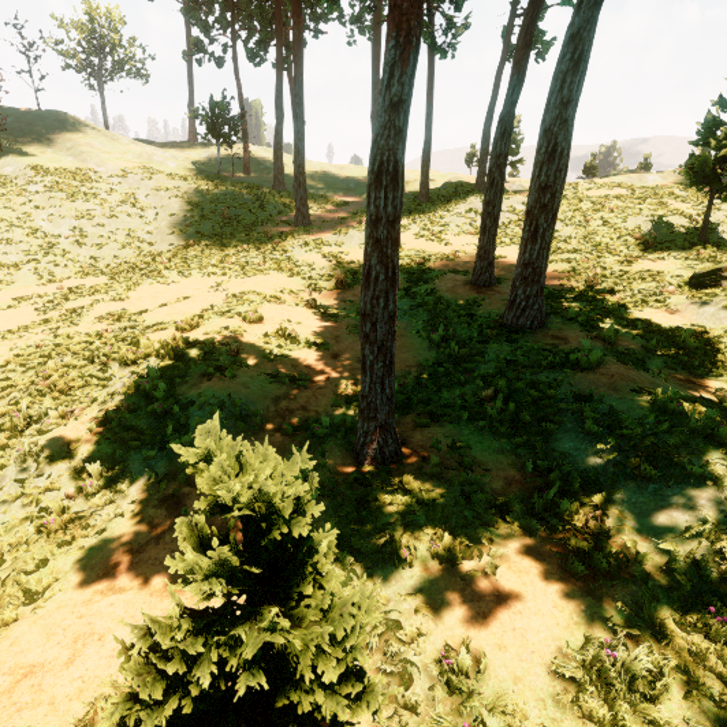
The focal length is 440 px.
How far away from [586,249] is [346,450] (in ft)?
56.8

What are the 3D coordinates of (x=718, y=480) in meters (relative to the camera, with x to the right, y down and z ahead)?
(4.70, 1.57, 5.88)

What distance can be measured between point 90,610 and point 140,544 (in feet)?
3.52

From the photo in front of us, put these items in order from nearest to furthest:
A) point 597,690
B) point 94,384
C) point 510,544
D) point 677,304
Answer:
point 597,690, point 510,544, point 94,384, point 677,304

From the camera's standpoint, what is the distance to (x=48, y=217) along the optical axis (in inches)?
1029

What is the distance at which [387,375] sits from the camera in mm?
7263

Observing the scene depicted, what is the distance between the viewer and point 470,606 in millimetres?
4952

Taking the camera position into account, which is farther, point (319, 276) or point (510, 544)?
point (319, 276)

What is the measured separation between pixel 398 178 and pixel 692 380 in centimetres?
791

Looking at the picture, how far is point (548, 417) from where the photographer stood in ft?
27.1

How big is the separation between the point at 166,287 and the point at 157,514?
48.2 feet

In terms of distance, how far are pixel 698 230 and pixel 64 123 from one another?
158ft

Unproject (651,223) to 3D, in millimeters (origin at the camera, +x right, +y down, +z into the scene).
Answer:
(14036, -6779, 22172)

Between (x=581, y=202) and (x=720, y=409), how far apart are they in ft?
73.8

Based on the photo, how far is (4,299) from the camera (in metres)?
20.1

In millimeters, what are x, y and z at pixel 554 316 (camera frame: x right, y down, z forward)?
(5320, -1283, 12481)

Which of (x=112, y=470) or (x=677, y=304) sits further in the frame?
(x=677, y=304)

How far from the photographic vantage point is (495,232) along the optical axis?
15263mm

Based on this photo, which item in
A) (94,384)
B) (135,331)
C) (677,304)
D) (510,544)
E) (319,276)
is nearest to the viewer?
(510,544)

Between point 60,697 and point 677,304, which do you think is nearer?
point 60,697

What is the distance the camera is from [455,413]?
893cm

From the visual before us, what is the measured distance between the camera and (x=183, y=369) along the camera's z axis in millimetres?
10676

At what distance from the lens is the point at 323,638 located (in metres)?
2.55
